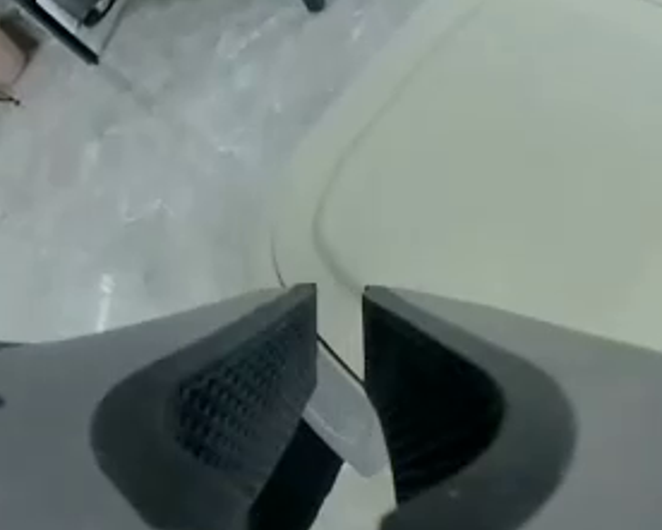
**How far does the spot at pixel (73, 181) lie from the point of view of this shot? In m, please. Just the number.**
0.963

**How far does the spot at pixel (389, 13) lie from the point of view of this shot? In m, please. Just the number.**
0.658

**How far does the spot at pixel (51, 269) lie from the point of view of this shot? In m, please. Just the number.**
0.917

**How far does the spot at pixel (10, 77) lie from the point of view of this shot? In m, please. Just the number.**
1.392

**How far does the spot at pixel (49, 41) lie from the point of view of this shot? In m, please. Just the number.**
1.364

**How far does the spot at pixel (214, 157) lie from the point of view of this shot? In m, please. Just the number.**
0.766

